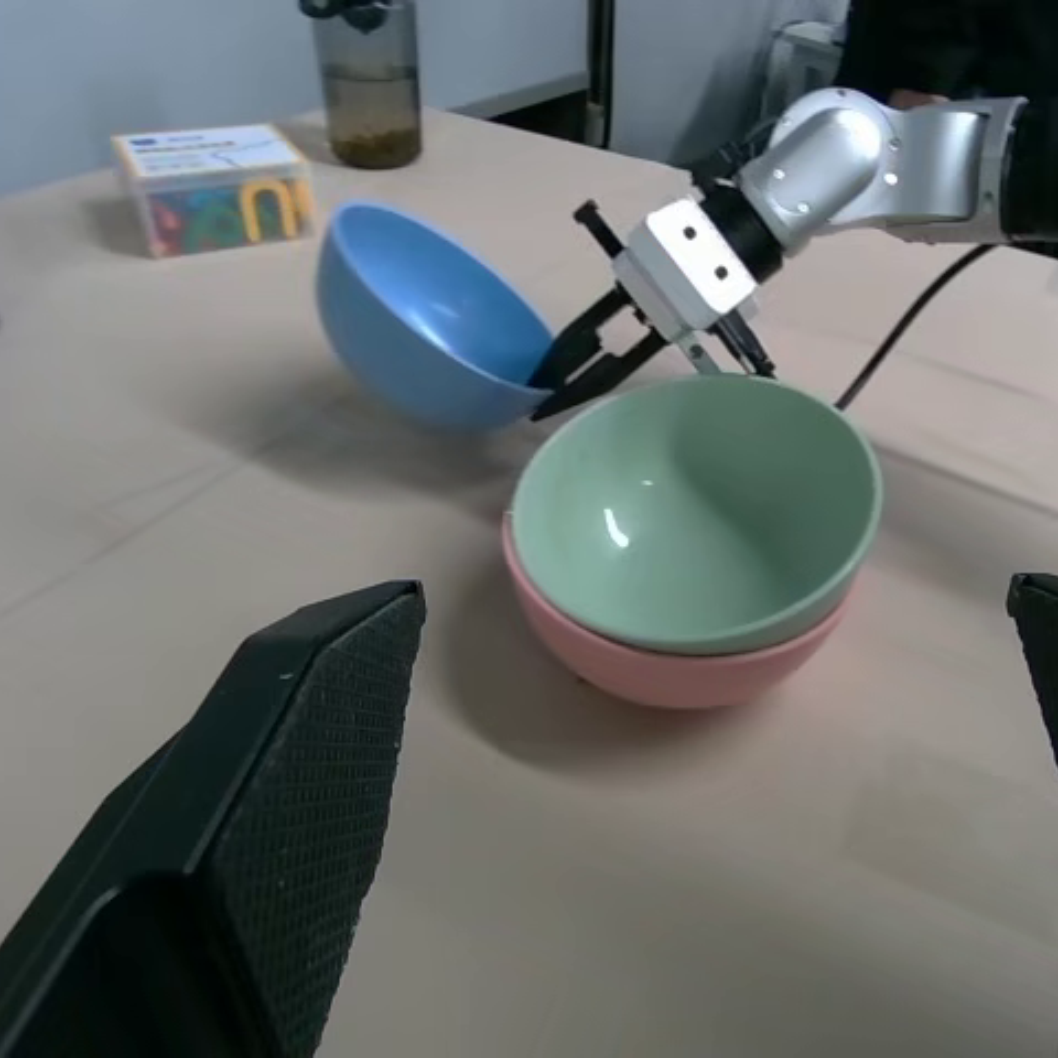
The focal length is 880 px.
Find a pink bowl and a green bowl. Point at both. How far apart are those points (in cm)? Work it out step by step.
Pink bowl: pixel (666, 682), depth ≈ 27.7 cm
Green bowl: pixel (699, 516), depth ≈ 36.5 cm
Difference in the image plane ≈ 5.7 cm
Depth difference = 36.5 - 27.7 = 8.8 cm
Straight-line distance = sqrt(difference in the image plane^2 + depth difference^2) = sqrt(5.7^2 + 8.8^2) = 10.5 cm
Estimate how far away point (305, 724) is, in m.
0.070
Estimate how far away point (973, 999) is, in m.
0.248
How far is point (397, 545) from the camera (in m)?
0.380
